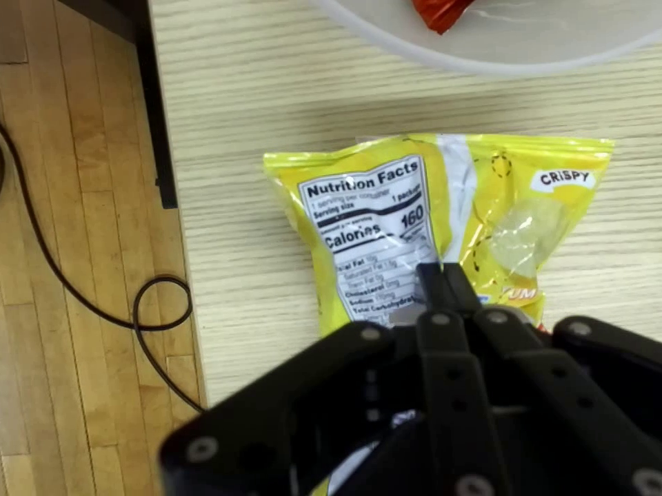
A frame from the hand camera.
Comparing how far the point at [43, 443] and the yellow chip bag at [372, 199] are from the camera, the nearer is the yellow chip bag at [372, 199].
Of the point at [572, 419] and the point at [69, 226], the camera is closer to the point at [572, 419].
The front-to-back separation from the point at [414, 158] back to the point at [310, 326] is 4 in.
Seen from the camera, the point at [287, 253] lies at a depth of 10 in.
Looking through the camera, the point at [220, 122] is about 9 in away.
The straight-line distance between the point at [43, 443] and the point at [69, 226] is 18 in.
